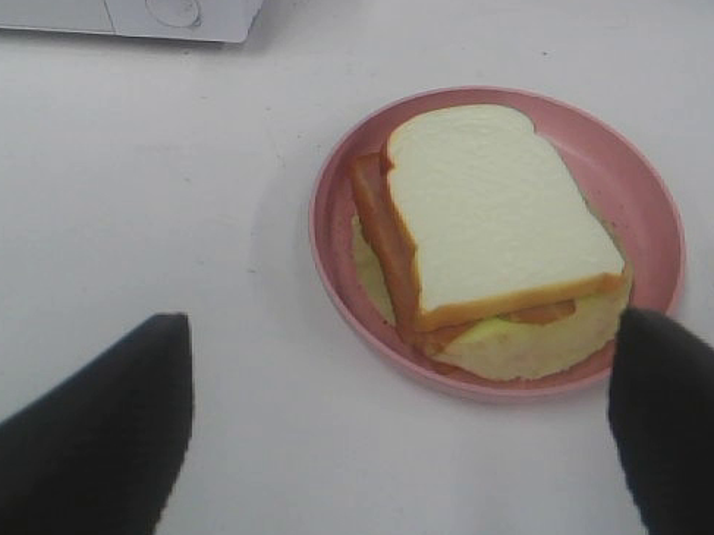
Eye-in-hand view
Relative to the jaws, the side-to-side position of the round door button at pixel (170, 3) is 148 millimeters to the left.
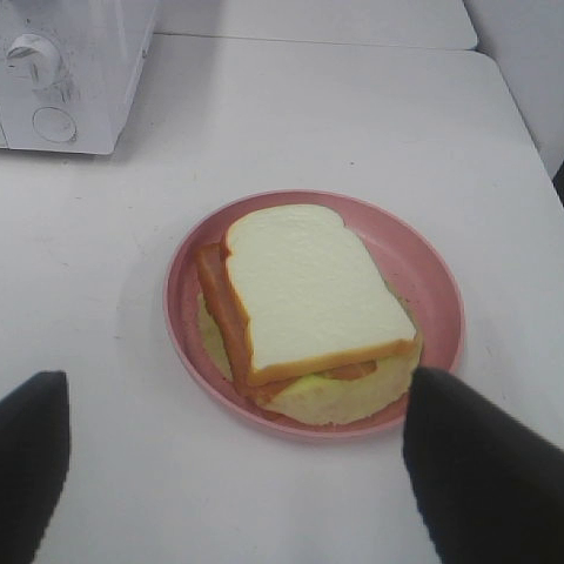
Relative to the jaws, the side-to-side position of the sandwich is 53 millimeters to the right.
